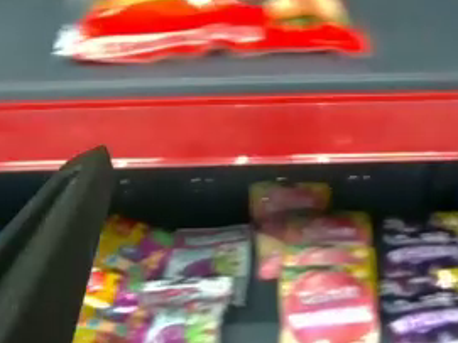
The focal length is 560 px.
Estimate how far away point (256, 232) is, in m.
0.747
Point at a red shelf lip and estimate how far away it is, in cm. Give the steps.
Position in the image: (421, 125)
Opposite edges: (185, 98), (187, 166)
Apparent size = sqrt((187 - 185)**2 + (166 - 98)**2) = 68 px
Real size ~ 3.8 cm
Depth = focal length * real size / apparent size = 560 * 3.8 / 68 = 31.3 cm
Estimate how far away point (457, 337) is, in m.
0.631
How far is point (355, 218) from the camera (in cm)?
74.5
